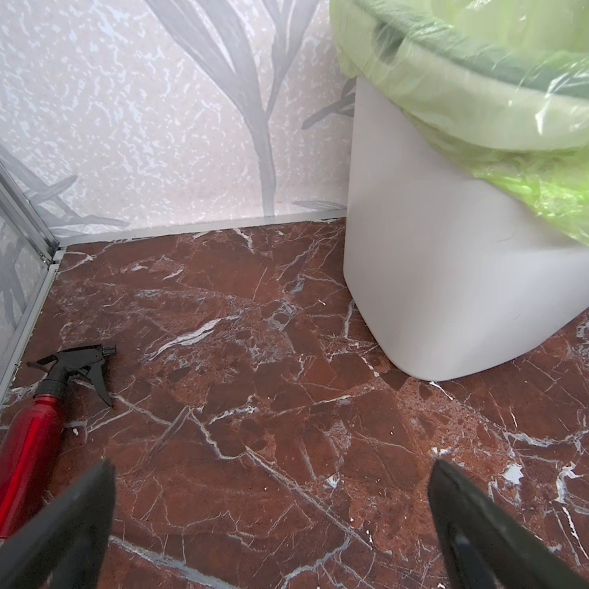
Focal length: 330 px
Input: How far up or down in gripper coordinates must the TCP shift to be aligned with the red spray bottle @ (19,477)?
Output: Down by 19.1 centimeters.
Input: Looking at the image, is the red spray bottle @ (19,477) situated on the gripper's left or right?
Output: Left.
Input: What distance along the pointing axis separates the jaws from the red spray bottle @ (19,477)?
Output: About 14.3 centimeters.
